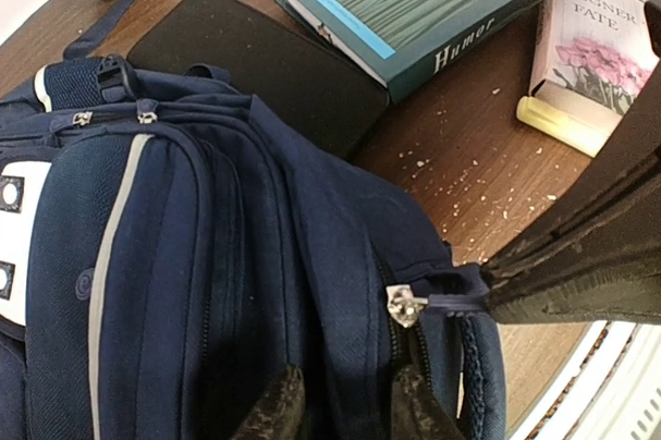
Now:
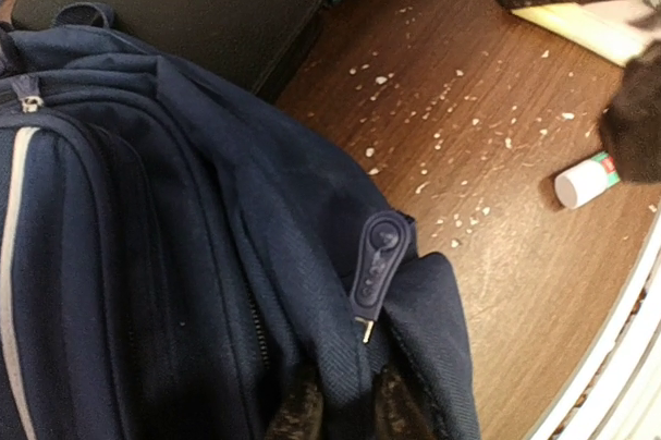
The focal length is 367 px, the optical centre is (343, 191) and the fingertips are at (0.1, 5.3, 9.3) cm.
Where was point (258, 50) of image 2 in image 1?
[344, 133]
